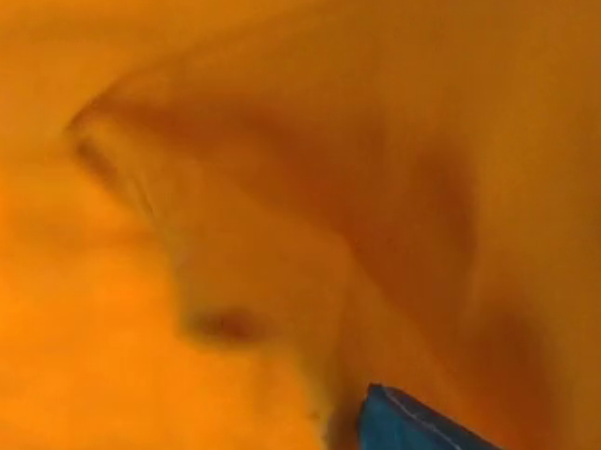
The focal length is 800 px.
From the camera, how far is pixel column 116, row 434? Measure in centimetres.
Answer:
~21.3 centimetres
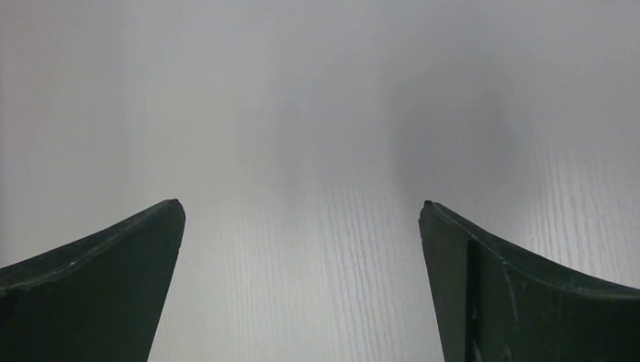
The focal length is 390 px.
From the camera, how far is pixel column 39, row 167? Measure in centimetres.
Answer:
~40.6 centimetres
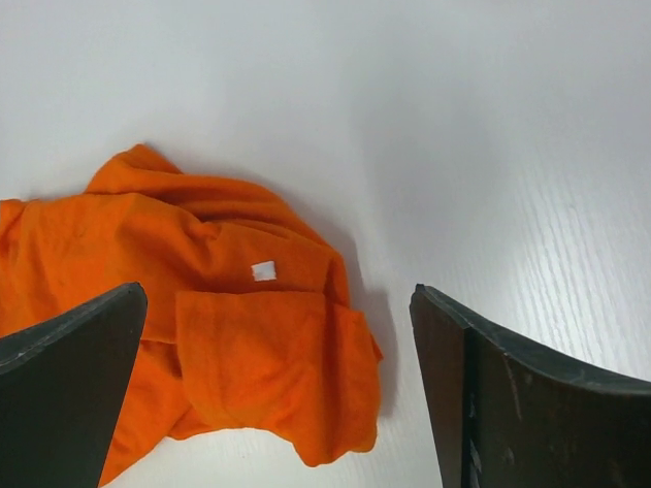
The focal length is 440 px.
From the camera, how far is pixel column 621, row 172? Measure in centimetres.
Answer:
~22.1 centimetres
